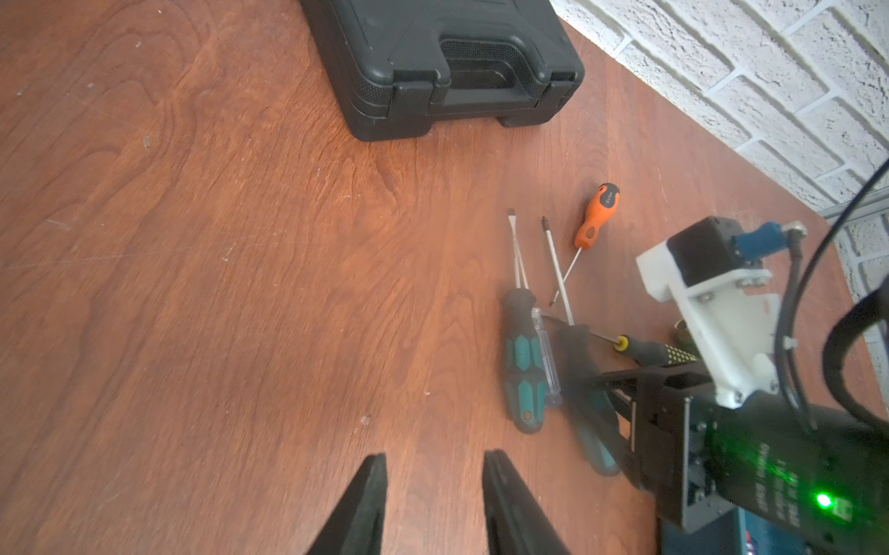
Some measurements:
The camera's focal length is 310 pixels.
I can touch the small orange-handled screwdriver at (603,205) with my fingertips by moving 17.0 centimeters right, 1.0 centimeters up and 25.8 centimeters forward.
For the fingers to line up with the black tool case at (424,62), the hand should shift 1.0 centimeters left.
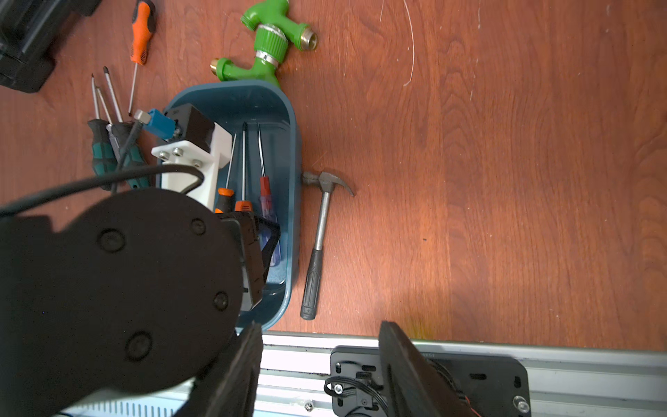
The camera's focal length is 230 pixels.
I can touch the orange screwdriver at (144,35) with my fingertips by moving 26.2 centimeters left, 14.3 centimeters up and 33.6 centimeters forward.
